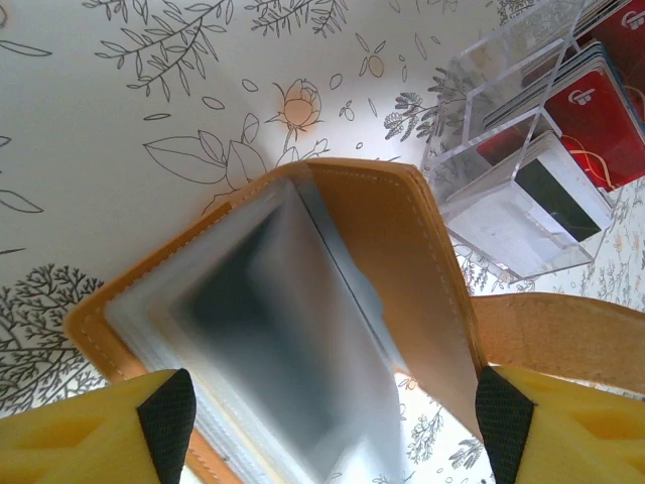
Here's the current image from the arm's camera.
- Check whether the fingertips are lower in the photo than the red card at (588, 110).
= yes
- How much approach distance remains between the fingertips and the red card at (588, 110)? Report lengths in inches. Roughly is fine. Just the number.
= 4
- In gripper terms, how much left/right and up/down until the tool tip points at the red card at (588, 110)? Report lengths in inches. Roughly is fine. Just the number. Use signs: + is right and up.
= [+4, +2]
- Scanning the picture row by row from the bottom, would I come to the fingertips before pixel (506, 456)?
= no
